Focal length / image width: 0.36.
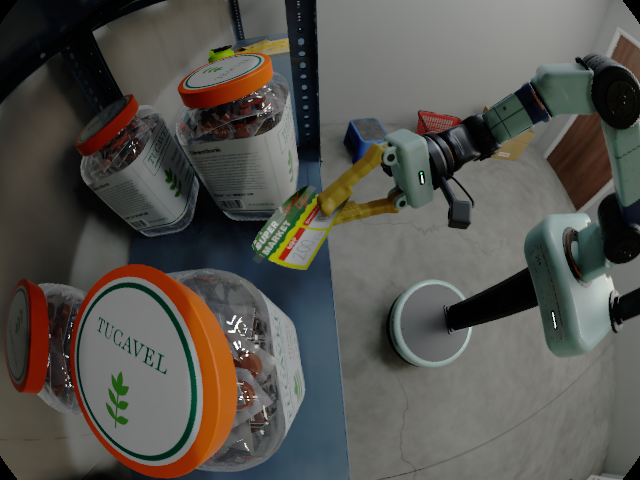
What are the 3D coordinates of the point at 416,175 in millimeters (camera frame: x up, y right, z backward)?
(69, 103, -228)

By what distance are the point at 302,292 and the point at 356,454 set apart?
1127mm

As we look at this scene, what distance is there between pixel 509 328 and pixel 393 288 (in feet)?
2.811

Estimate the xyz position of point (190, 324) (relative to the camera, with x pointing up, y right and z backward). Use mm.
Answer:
(-35, -54, -83)

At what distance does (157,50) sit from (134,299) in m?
0.810

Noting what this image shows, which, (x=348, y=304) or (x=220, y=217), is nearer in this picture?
(x=220, y=217)

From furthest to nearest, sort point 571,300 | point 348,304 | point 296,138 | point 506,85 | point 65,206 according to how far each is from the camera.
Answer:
1. point 506,85
2. point 348,304
3. point 296,138
4. point 65,206
5. point 571,300

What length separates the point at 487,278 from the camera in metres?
1.204

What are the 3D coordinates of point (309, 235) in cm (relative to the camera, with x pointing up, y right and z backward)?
(0.5, -1.1, -24.2)

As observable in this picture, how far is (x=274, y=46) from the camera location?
807 mm

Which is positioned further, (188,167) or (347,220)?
(188,167)

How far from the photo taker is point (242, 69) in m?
0.192

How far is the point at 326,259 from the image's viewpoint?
35.4cm

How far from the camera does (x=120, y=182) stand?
23.2 cm

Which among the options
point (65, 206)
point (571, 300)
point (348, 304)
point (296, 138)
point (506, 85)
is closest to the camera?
point (571, 300)

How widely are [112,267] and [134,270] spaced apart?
1.456ft

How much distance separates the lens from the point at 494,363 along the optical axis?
0.962 metres

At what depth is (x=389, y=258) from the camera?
128.8 cm

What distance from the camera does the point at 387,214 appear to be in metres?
1.422

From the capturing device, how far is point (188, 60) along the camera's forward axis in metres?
0.615

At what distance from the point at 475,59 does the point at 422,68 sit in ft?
1.673

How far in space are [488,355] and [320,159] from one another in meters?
1.400

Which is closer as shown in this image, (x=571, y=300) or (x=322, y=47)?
(x=571, y=300)
